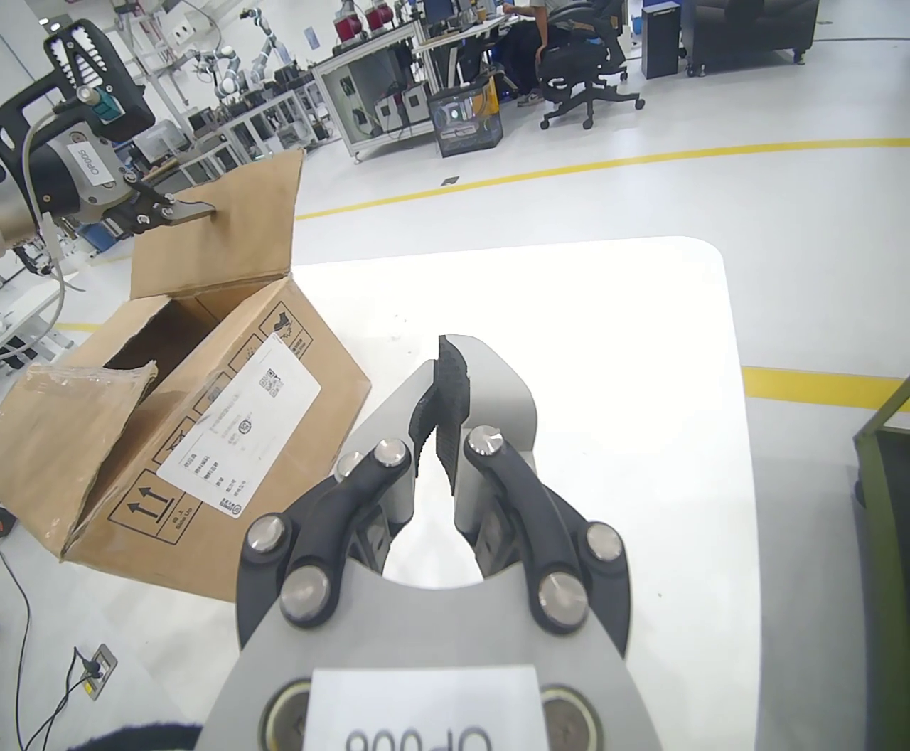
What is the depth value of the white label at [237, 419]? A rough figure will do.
Depth: 244 mm.
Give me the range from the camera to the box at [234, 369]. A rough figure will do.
I'd say 244 mm.
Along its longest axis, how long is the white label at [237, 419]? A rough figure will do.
It measures roughly 124 mm.
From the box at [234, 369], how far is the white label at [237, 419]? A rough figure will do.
Just about 37 mm.
